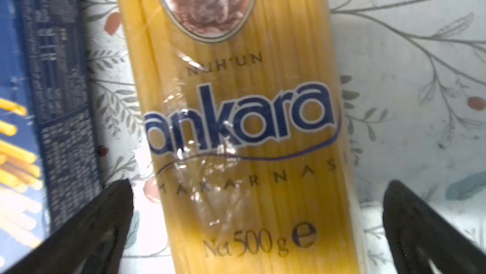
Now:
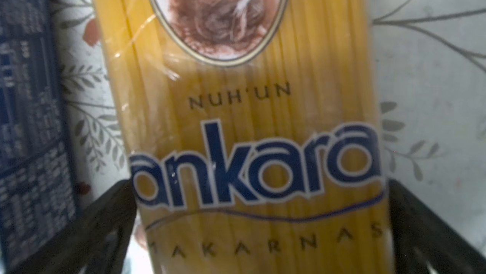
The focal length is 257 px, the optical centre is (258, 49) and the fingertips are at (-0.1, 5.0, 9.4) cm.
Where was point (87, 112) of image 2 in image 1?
[106, 88]
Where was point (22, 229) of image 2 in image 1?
[59, 168]
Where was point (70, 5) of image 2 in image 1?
[95, 3]
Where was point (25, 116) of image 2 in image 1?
[62, 83]
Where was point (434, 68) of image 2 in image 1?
[381, 47]
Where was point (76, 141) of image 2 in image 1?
[97, 112]
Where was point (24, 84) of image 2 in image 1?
[62, 59]
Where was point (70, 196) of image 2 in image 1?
[93, 153]
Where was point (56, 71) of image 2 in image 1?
[84, 54]
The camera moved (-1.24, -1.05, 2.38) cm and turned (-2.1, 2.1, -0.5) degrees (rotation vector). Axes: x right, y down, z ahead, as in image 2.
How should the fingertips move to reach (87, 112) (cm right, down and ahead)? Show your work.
Same point in image 1: (106, 88)
Lens distortion: small
With the camera's turn undone = (106, 88) rotated by (2.1, -2.1, 0.5) degrees = (93, 78)
Shift in y = 78 − 112 = -34 px
Pixels from centre = 78 − 49 = 29 px
Depth = (focal length × move down − pixels from centre × move ahead) ÷ shift = (257 × (-1.05) − 29 × 2.38) ÷ (-34) = (-269.85 − 69.02) ÷ (-34) = -338.87 ÷ (-34) = 10.0 cm
Right of the camera = (x − centre x) × depth ÷ focal length = (87 − 258) × 10.0 ÷ 257 = -6.7 cm
Down from the camera = (y − centre y) × depth ÷ focal length = (112 − 49) × 10.0 ÷ 257 = 2.5 cm
From the fingertips = (right, down, depth) − fingertips = (-6.7, 2.5, 10.0) − (-0.1, 5.0, 9.4) = (-6.6, -2.5, 0.6) cm
Between the fingers? no
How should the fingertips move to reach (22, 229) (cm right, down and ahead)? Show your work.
Same point in image 1: (59, 168)
Lens distortion: small
With the camera's turn undone = (59, 168) rotated by (2.1, -2.1, 0.5) degrees = (46, 158)
Shift in y = 158 − 229 = -71 px
Pixels from centre = 158 − 49 = 109 px
Depth = (focal length × move down − pixels from centre × move ahead) ÷ shift = (257 × (-1.05) − 109 × 2.38) ÷ (-71) = (-269.85 − 259.42) ÷ (-71) = -529.27 ÷ (-71) = 7.5 cm
Right of the camera ≈ -6.9 cm
Down from the camera ≈ 4.9 cm
From the fingertips = (right, down, depth) − fingertips = (-6.9, 4.9, 7.5) − (-0.1, 5.0, 9.4) = (-6.8, -0.1, -1.9) cm
Between the fingers? no
